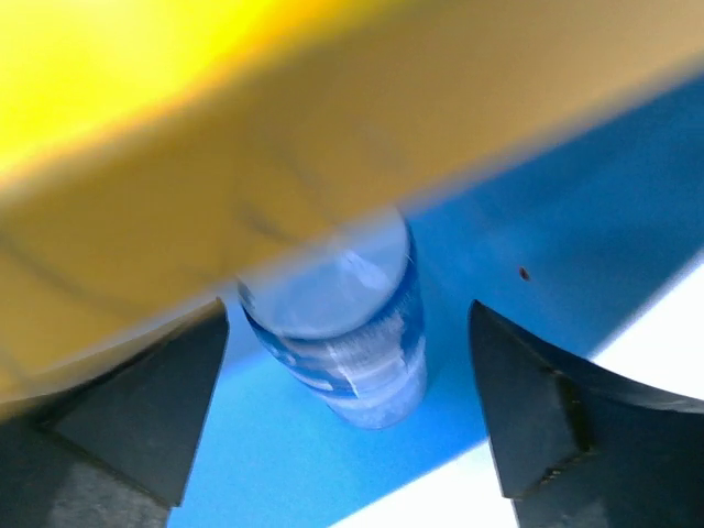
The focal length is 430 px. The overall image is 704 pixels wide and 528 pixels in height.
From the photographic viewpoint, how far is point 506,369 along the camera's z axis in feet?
0.35

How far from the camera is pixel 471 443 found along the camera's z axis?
0.806 ft

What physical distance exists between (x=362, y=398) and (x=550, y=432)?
10.1cm

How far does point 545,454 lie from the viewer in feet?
0.28

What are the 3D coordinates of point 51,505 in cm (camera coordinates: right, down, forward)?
(-5.2, 4.1, 7.1)

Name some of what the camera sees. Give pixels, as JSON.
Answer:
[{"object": "yellow board", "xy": [220, 165]}, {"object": "blue-labelled water bottle", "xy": [358, 330]}]

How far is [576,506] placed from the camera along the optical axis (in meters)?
0.07

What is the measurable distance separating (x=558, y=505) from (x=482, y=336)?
0.06m

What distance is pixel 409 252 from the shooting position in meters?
0.13

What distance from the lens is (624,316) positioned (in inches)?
4.52

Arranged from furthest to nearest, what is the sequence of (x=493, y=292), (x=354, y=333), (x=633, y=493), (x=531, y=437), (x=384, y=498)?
(x=384, y=498)
(x=493, y=292)
(x=354, y=333)
(x=531, y=437)
(x=633, y=493)

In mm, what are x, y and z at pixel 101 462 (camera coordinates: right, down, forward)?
(-49, 38, 81)

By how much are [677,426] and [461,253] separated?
6.52 inches

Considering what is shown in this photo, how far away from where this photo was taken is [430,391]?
0.26 m

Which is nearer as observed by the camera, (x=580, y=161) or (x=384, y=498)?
(x=580, y=161)

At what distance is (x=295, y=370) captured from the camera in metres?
0.14

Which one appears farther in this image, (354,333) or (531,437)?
(354,333)
